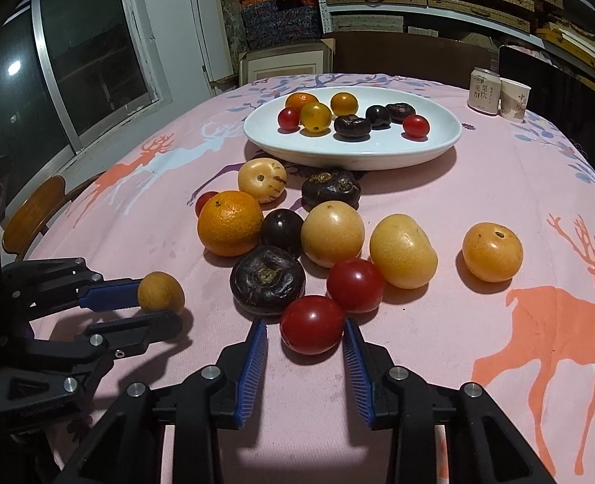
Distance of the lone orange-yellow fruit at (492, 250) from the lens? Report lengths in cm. 11.9 centimeters
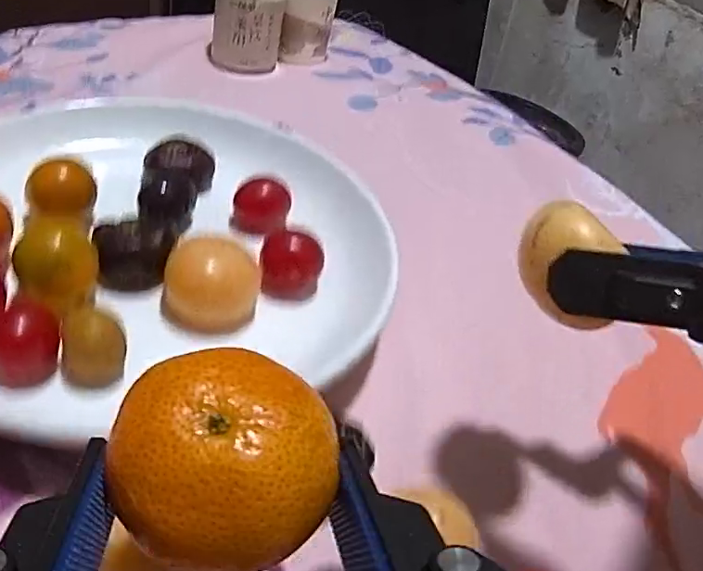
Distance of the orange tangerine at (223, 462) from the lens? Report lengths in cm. 9.1 centimeters
